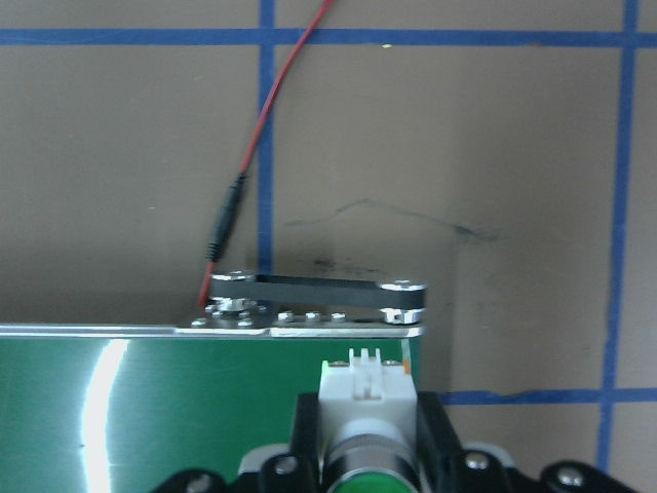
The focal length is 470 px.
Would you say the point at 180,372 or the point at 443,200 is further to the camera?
the point at 443,200

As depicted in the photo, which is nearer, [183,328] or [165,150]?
[183,328]

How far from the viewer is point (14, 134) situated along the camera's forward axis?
0.30 m

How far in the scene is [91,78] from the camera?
29.8cm

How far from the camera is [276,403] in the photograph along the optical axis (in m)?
0.25

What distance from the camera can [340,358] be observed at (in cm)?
24.8

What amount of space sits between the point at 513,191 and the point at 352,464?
0.777 feet

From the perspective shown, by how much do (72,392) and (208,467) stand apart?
0.08 metres

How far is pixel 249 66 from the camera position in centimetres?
30.0

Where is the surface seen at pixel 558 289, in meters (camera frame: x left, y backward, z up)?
(-0.152, -0.319, -0.029)

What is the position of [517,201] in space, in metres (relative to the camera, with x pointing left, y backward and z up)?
(-0.122, -0.313, 0.029)

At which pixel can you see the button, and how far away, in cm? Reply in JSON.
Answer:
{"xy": [366, 403], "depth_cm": 14.7}

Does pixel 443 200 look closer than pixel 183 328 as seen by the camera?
No

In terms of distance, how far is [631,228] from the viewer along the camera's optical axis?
0.32 m

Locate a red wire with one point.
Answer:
(268, 109)

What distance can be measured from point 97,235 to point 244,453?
0.548 feet

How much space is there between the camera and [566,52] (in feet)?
1.00

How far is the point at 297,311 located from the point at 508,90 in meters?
0.20

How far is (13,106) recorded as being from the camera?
0.980 feet
